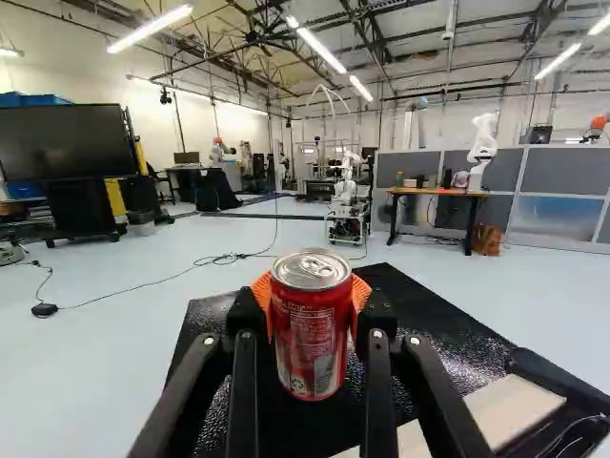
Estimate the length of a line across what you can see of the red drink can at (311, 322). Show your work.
Real size ≈ 11.4 cm
Opposite edges: (310, 249), (314, 400)
Size in pixels = √((314 - 310)² + (400 - 249)²) = 151 px
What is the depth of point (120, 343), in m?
1.395
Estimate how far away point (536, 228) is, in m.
2.841
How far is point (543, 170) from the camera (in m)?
2.668
